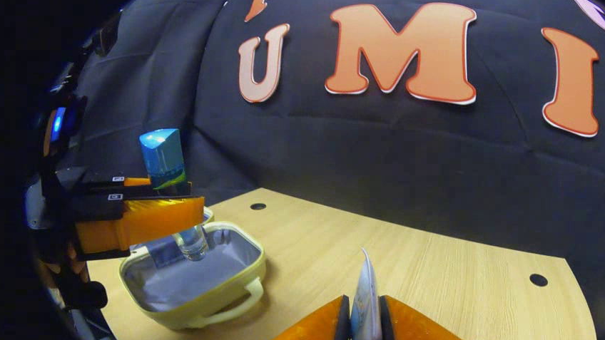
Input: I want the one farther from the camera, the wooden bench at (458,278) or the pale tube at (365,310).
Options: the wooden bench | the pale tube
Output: the wooden bench
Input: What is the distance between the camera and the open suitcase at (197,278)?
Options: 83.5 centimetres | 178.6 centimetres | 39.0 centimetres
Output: 39.0 centimetres
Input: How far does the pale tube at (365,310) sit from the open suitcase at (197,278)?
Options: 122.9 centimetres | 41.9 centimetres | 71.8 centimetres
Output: 41.9 centimetres
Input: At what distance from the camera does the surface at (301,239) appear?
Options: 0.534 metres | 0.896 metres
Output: 0.534 metres
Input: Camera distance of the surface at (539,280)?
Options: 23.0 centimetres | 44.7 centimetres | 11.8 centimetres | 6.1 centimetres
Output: 23.0 centimetres
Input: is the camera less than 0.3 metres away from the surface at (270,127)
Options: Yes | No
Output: No
